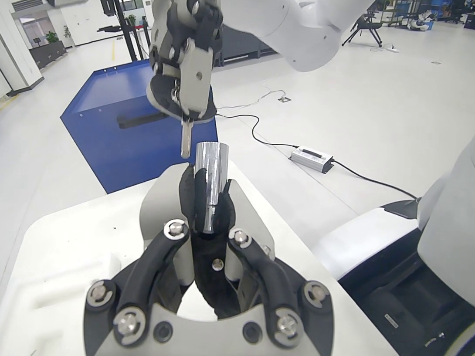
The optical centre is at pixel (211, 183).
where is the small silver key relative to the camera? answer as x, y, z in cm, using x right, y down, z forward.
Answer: (-1.9, -4.9, 16.4)
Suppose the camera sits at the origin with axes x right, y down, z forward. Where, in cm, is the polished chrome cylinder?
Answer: (0.1, -1.6, 11.5)
